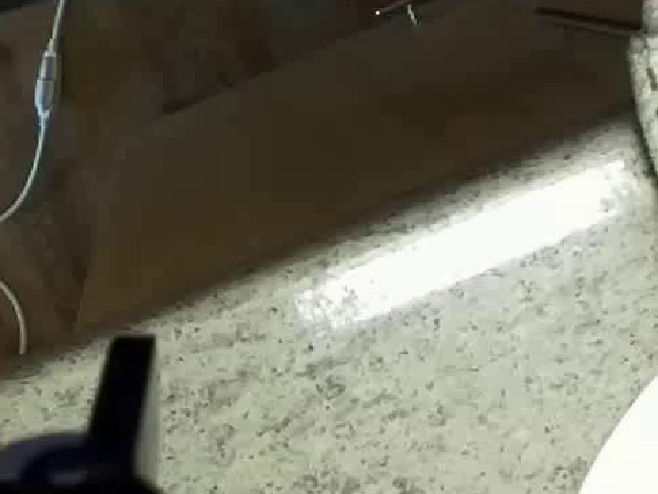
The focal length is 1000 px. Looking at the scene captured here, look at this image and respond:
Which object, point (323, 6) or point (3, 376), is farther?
point (323, 6)

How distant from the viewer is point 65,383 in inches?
17.98

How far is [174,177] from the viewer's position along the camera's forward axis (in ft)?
2.656

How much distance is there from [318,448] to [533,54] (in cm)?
32.6

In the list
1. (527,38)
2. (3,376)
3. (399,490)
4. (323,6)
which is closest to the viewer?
(3,376)

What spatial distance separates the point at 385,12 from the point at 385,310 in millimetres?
802

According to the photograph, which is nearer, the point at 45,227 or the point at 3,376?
the point at 3,376

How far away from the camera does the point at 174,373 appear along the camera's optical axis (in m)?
0.464

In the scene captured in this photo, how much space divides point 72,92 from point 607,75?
82.4 centimetres

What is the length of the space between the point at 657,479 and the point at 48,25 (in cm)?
91.2

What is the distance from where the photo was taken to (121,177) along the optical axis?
942 mm

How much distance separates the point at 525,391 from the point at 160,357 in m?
0.180

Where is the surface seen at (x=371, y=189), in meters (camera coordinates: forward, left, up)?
(0.514, -0.021, 0.030)

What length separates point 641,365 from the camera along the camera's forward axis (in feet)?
1.659

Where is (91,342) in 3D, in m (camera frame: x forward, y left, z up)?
(0.459, 0.112, -0.045)

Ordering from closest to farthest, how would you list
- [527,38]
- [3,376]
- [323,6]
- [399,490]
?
[3,376] → [399,490] → [527,38] → [323,6]

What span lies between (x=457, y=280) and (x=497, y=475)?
0.110 m

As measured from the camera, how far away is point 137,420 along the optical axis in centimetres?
12.7

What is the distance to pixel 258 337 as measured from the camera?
465 millimetres

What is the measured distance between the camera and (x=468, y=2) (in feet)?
3.502

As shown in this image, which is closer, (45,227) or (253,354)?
(253,354)

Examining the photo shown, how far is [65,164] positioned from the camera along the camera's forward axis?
1237 mm

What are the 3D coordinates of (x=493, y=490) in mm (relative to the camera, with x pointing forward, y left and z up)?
(515, -82, -124)
